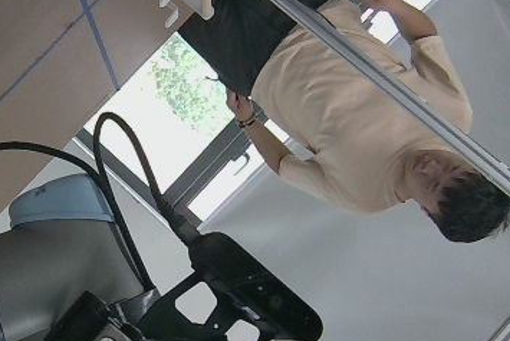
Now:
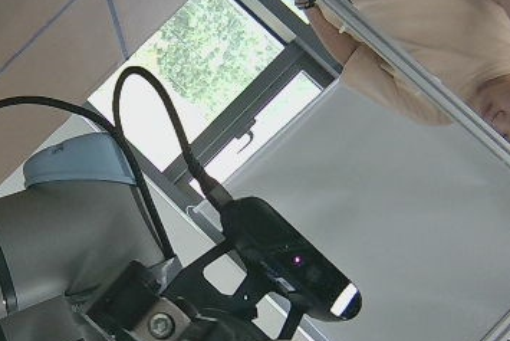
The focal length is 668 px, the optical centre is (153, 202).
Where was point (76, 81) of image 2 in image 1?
[69, 112]
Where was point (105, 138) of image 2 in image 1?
[84, 179]
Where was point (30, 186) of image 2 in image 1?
[15, 226]
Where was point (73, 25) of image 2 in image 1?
[62, 60]
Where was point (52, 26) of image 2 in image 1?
[41, 63]
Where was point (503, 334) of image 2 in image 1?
out of view
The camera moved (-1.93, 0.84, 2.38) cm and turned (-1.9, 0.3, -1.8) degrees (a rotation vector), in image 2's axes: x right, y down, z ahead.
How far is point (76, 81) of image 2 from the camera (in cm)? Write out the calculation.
Same point in image 1: (69, 112)
Lens distortion: small
With the camera's turn undone = (69, 112) rotated by (1.9, -0.3, 1.8) degrees = (68, 87)
Parallax in x = 68 − 76 = -8 px, too small to triangulate
Depth ≈ 128.3 cm
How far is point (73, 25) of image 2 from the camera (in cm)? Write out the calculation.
Same point in image 1: (62, 60)
Lens distortion: small
With the camera's turn undone = (62, 60) rotated by (1.9, -0.3, 1.8) degrees = (63, 34)
Parallax in x = 63 − 73 = -10 px
Pixels from centre = 63 − 153 = -90 px
Depth = (focal length × move right − pixels from centre × move ahead) ÷ parallax = (668 × (-1.93) − (-90) × 2.38) ÷ (-10) = (-1289.24 − (-214.2)) ÷ (-10) = -1075.04 ÷ (-10) = 107.5 cm
